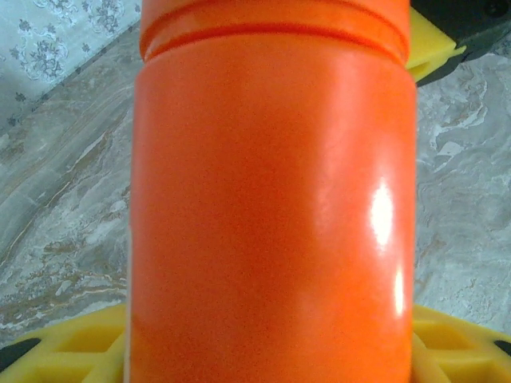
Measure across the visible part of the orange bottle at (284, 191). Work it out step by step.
Real span ~ 5.3 cm
Edge pixels: (132, 190), (414, 192)
Span in the image = sqrt((414 - 132)**2 + (192 - 190)**2) = 282 px
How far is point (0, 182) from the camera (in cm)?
35.3
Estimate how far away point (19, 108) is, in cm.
40.5
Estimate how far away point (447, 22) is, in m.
0.089
